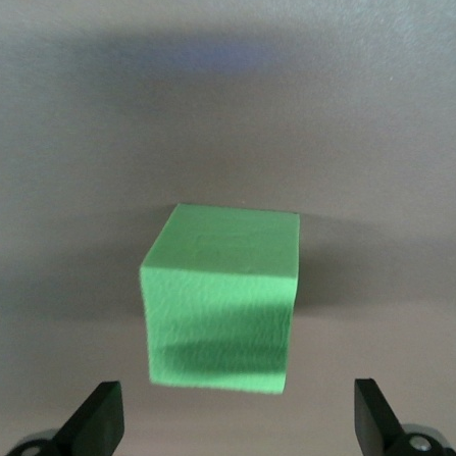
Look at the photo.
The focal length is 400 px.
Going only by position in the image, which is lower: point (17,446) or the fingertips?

Point (17,446)

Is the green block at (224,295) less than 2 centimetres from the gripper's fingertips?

No

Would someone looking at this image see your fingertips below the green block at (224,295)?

Yes

